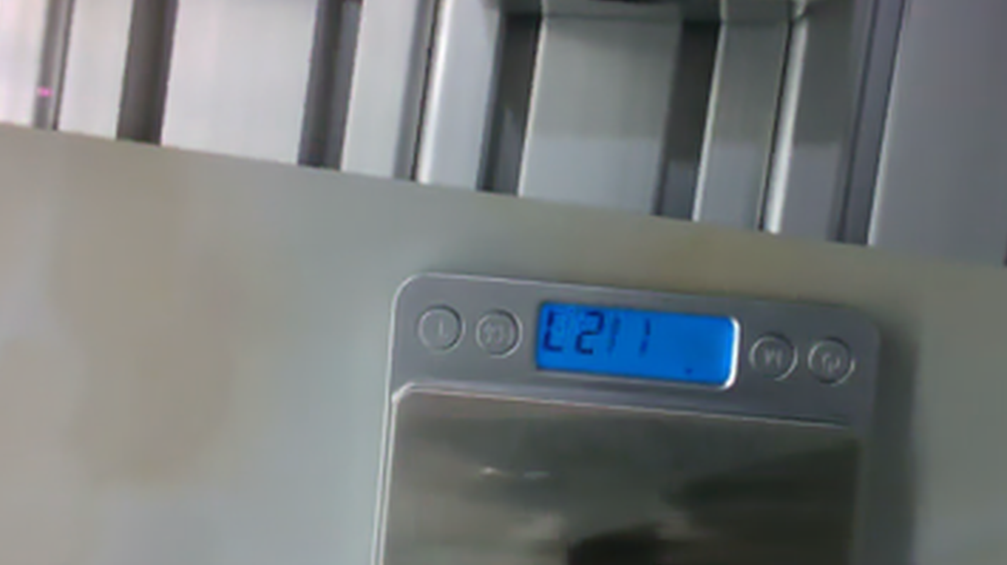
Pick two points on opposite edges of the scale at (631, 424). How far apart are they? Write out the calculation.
Physical size ≈ 10.1 cm
Edges: (386, 445), (858, 483)
Size in the image = sqrt((858 - 386)^2 + (483 - 445)^2) = 474 px
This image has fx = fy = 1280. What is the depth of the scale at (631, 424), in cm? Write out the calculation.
Distance from the camera = focal length * physical size / size in the image = 1280 * 10.1 / 474 = 27.3 cm
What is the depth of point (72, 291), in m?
0.280
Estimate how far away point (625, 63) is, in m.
0.281
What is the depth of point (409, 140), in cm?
28.2
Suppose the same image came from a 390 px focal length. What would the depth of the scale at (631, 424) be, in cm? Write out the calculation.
Distance from the camera = focal length * physical size / size in the image = 390 * 10.1 / 474 = 8.3 cm
